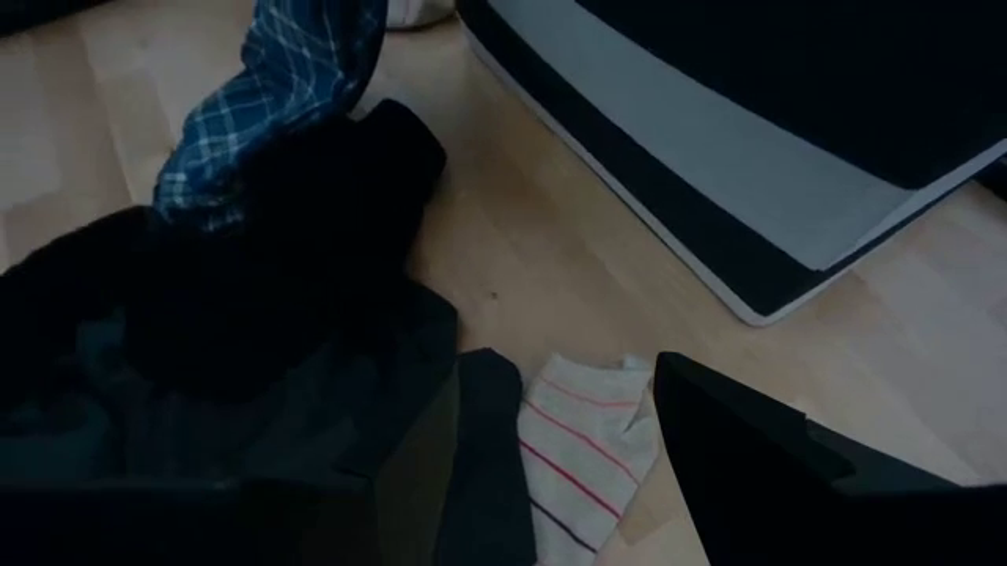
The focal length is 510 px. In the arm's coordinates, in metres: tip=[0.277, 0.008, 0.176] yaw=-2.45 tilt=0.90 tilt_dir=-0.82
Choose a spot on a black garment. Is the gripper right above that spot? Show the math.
Black garment: pixel (299, 205)
Spot straight below the gripper: (554, 498)
Error right in the image ≈ -0.137 m
Error up in the image ≈ 0.146 m
Image right, in the arm's axes = (cos(yaw), sin(yaw)) = (cos(-2.45), sin(-2.45)) = (-0.770, -0.638)
Image up, in the arm's axes = (-sin(yaw), cos(yaw)) = (0.638, -0.770)
Move = error right × image right + error up × image up = -0.137 × (-0.770, -0.638) + 0.146 × (0.638, -0.770) = (0.199, -0.025) m
New position = tip + move = (0.277, 0.008) + (0.199, -0.025) = (0.476, -0.017) m
Distance to move = √(0.199² + (-0.025)²) = 0.201 m
Lined up (within 0.02 m)? 0.201 ≥ 0.02, so no
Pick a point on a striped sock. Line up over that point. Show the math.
Striped sock: pixel (575, 441)
Spot straight below the gripper: (554, 498)
Error right in the image ≈ 0.012 m
Error up in the image ≈ 0.027 m
Image right, in the arm's axes = (cos(yaw), sin(yaw)) = (cos(-2.45), sin(-2.45)) = (-0.770, -0.638)
Image up, in the arm's axes = (-sin(yaw), cos(yaw)) = (0.638, -0.770)
Move = error right × image right + error up × image up = 0.012 × (-0.770, -0.638) + 0.027 × (0.638, -0.770) = (0.008, -0.028) m
New position = tip + move = (0.277, 0.008) + (0.008, -0.028) = (0.285, -0.020) m
Distance to move = √(0.008² + (-0.028)²) = 0.029 m
Lined up already (within 0.02 m)? 0.029 ≥ 0.02, so no
